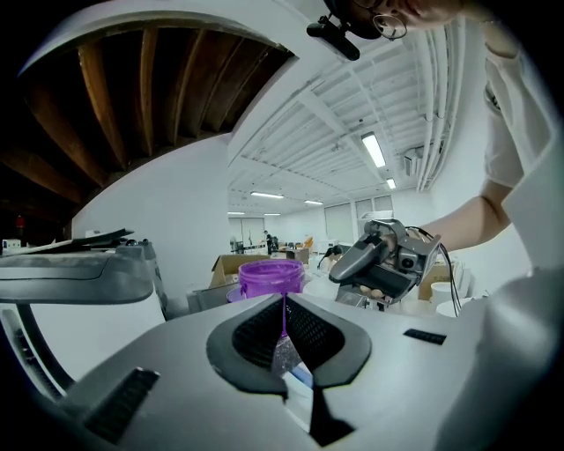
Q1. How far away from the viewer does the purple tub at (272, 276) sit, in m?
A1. It's roughly 0.262 m from the lens.

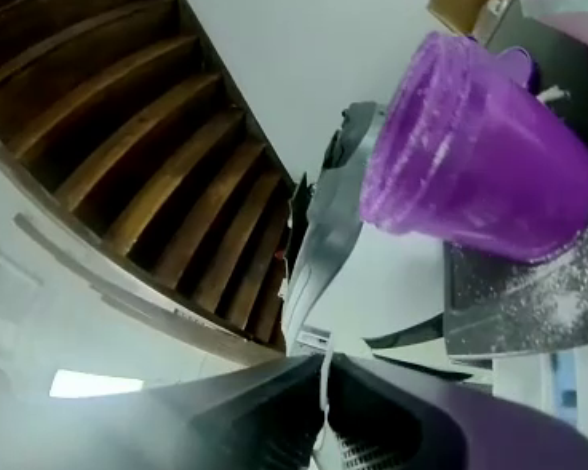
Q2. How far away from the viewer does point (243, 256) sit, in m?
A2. It's roughly 1.686 m from the lens.

